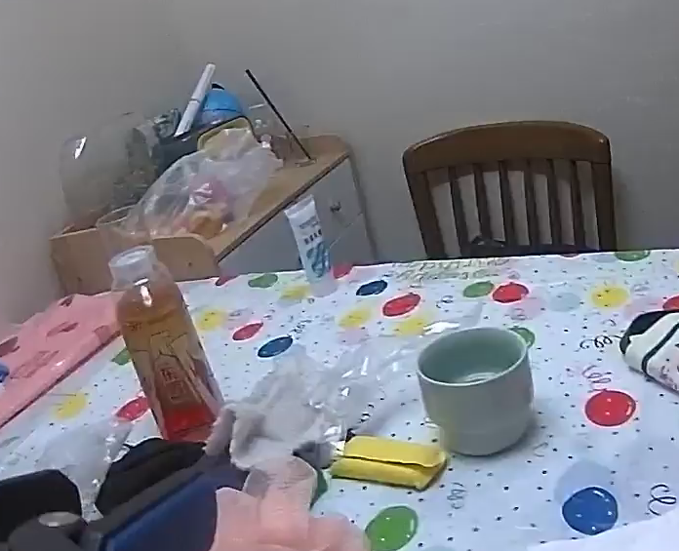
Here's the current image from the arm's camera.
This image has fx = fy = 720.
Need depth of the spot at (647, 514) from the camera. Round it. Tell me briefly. The z-distance from the camera to the spot at (647, 514) is 17 inches.
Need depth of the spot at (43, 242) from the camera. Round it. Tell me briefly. The z-distance from the camera to the spot at (43, 242) is 49 inches.
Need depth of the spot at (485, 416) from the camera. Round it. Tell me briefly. The z-distance from the camera to the spot at (485, 416) is 21 inches.
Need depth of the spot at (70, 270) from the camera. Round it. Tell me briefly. The z-distance from the camera to the spot at (70, 270) is 49 inches.
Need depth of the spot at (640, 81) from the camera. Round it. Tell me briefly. The z-distance from the camera to the spot at (640, 81) is 52 inches.
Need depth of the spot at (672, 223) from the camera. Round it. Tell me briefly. The z-distance from the camera to the spot at (672, 223) is 56 inches.
